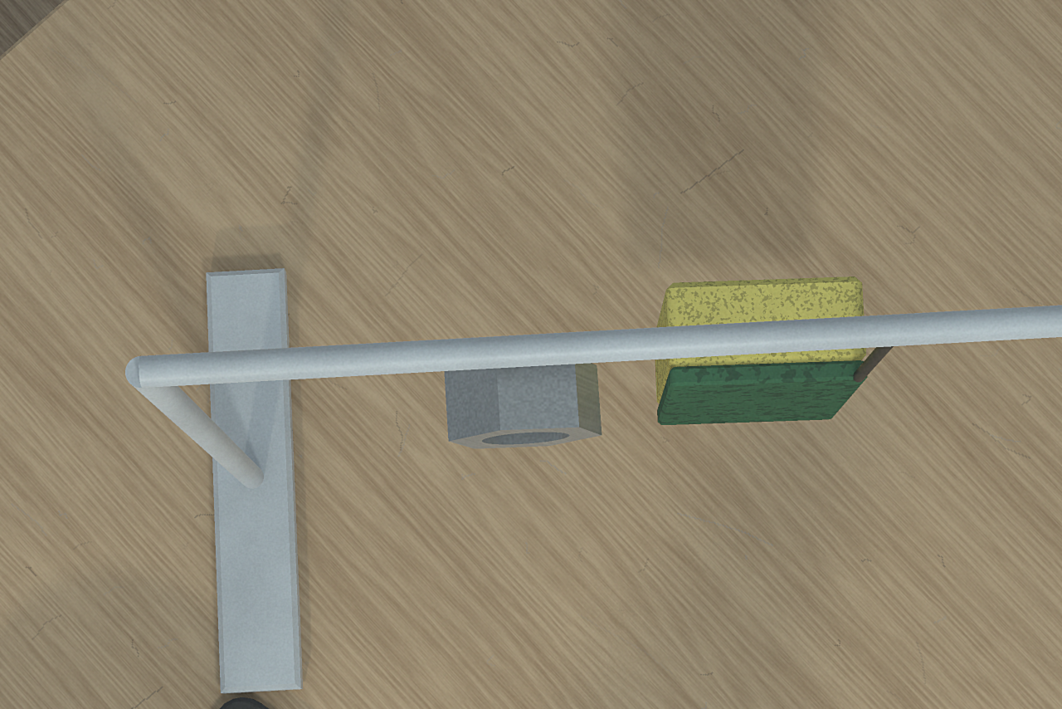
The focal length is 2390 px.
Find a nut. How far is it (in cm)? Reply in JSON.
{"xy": [523, 405], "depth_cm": 65.5}
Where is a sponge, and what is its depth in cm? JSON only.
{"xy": [757, 374], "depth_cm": 72.9}
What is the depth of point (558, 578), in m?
0.906
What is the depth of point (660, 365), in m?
0.789
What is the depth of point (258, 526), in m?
0.898
